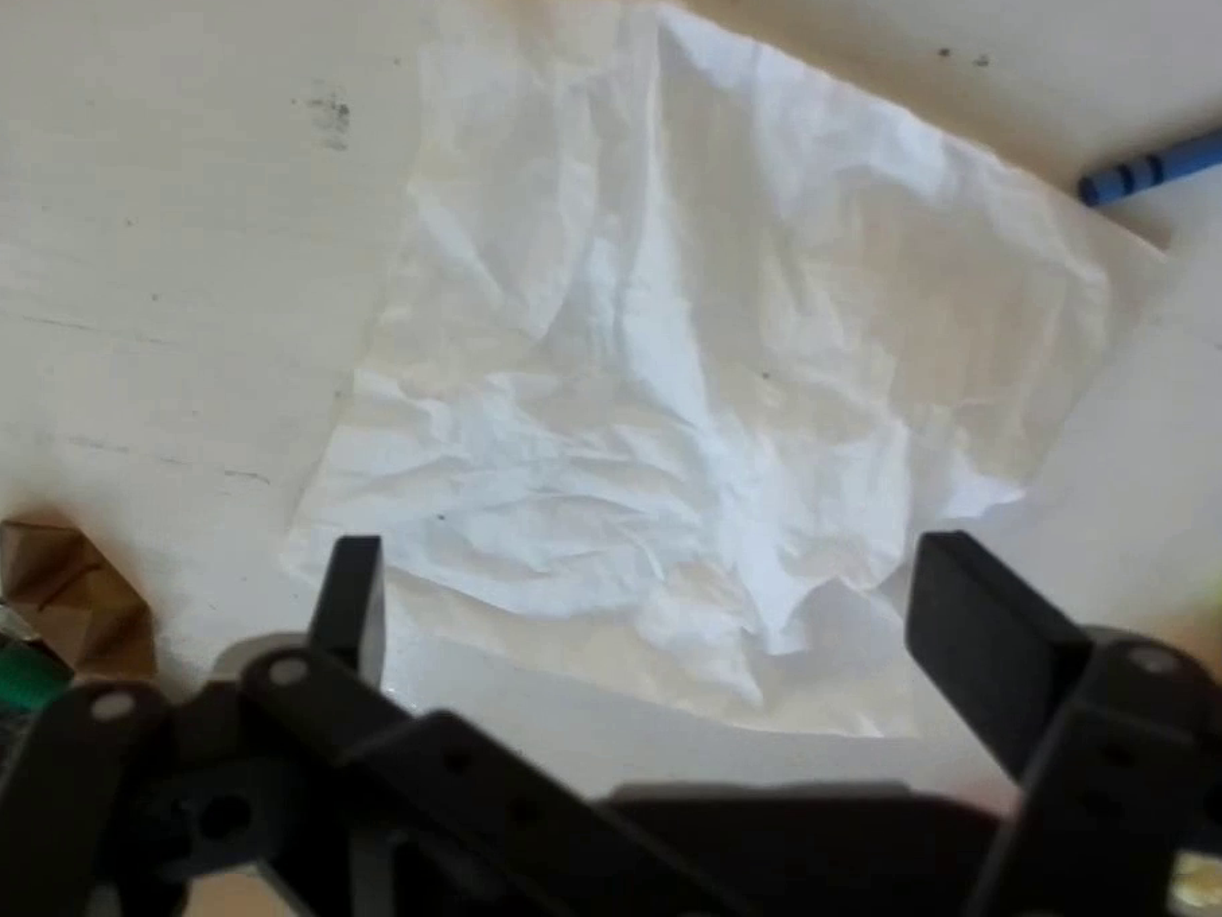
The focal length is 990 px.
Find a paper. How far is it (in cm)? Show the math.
Location: (751, 322)
Edges: (402, 251), (983, 509)
Apparent span = sqrt((983 - 402)^2 + (509 - 251)^2) = 636 px
Actual span: about 16.7 cm
Distance from the camera = focal length * actual span / apparent span = 990 * 16.7 / 636 = 26.0 cm
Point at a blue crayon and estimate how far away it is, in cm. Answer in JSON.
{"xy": [1110, 185], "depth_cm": 23.4}
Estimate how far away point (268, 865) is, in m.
0.12
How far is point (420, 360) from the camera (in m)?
0.26
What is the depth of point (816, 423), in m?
0.26
